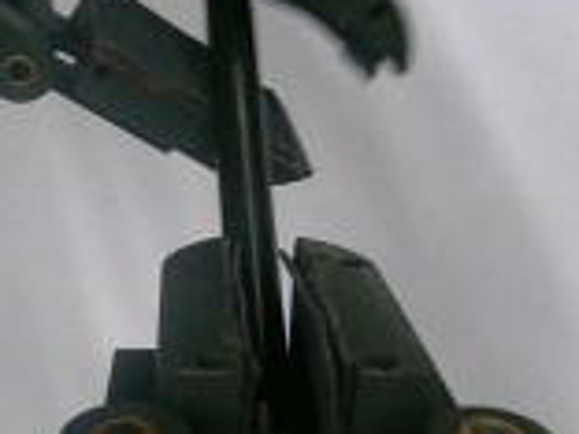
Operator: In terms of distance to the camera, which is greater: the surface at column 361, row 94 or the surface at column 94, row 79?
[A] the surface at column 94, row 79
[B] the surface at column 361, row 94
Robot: [B] the surface at column 361, row 94
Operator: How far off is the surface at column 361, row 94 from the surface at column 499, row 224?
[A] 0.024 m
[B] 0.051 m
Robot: [B] 0.051 m
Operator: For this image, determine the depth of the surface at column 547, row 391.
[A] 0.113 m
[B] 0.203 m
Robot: [B] 0.203 m
